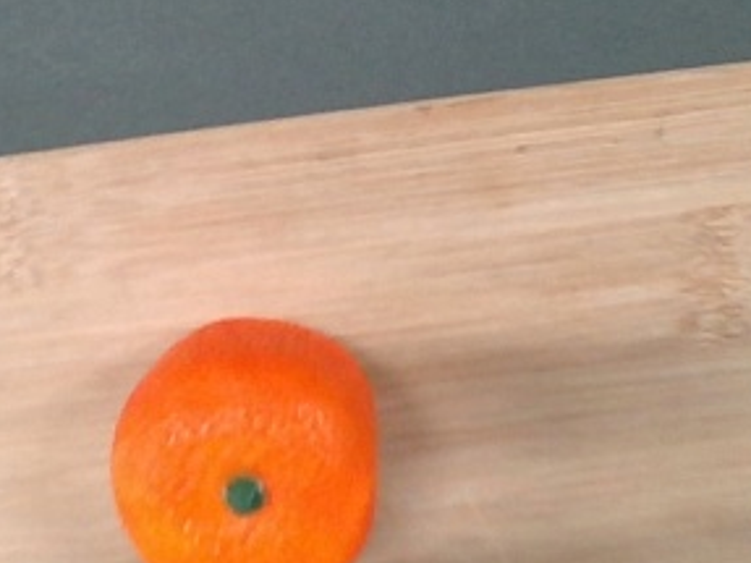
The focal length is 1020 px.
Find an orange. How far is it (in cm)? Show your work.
Location: (244, 438)
Edge pixels: (111, 459), (375, 459)
Size in the image = 375 - 111 = 264 px
Physical size ≈ 6.1 cm
Distance from the camera = focal length × physical size / size in the image = 1020 × 6.1 / 264 = 23.6 cm
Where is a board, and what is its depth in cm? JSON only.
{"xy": [629, 305], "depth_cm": 26.8}
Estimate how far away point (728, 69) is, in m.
0.257
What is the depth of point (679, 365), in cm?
27.1
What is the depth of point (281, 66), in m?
0.270
